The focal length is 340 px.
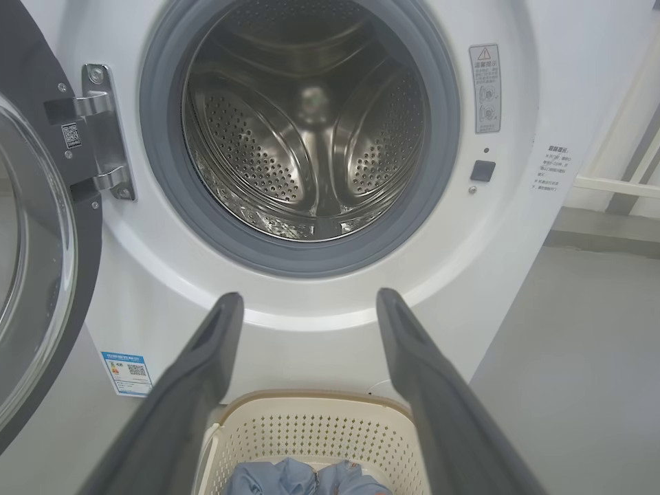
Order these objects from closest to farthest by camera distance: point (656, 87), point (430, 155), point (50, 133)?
1. point (50, 133)
2. point (430, 155)
3. point (656, 87)

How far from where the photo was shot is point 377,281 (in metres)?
0.444

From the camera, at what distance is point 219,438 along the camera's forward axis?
1.381 ft

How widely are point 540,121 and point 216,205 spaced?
1.147ft

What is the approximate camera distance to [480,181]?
0.371m

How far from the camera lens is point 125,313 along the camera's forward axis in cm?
44.6

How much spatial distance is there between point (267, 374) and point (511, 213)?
391 millimetres

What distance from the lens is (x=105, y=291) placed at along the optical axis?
1.401 ft

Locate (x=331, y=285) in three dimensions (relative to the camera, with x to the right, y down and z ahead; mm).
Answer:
(2, 50, 450)

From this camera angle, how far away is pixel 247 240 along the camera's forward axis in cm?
41.7

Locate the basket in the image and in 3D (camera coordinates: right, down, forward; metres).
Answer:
(305,427), at (-0.035, 0.262, 0.501)

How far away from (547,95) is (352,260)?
261mm

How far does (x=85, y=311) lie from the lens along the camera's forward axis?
0.321 m

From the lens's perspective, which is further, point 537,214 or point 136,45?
point 537,214

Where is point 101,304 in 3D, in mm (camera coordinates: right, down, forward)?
(-301, 76, 439)

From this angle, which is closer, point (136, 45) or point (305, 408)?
point (136, 45)

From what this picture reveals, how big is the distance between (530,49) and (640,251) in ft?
4.350

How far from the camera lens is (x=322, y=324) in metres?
0.469
